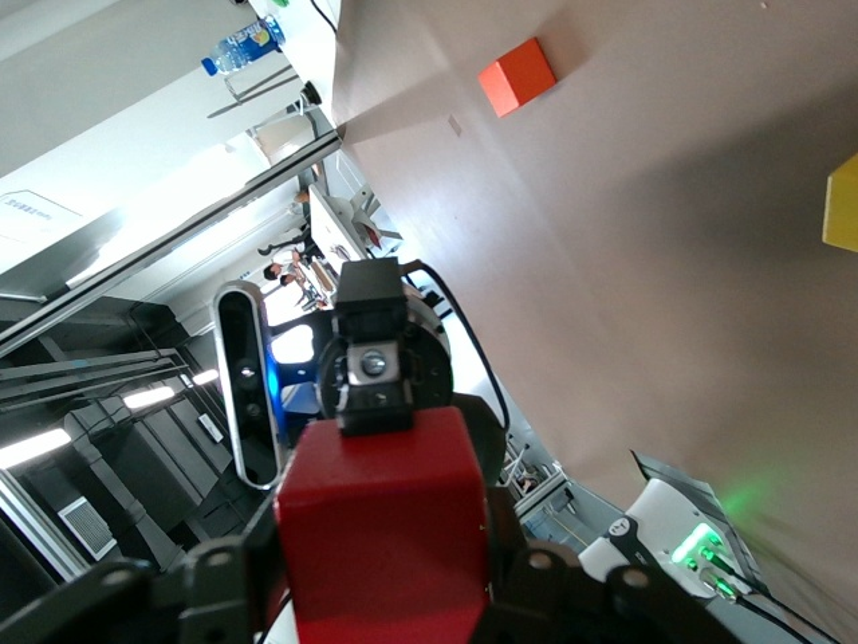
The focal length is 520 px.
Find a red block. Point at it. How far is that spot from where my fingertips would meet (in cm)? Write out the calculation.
Where the fingertips would meet: at (398, 513), depth ≈ 16.4 cm
Red block: at (519, 74), depth ≈ 50.3 cm
Ahead = object depth − fingertip depth = 50.3 − 16.4 = 33.9 cm
Right of the fingertips ≈ 9.6 cm
Down from the fingertips ≈ -30.3 cm
Distance = √(ahead² + right² + down²) = √(33.9² + 9.6² + (-30.3)²) = 46.5 cm
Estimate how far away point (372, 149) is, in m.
1.199
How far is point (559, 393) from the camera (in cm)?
109.0
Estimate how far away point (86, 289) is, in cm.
122.7
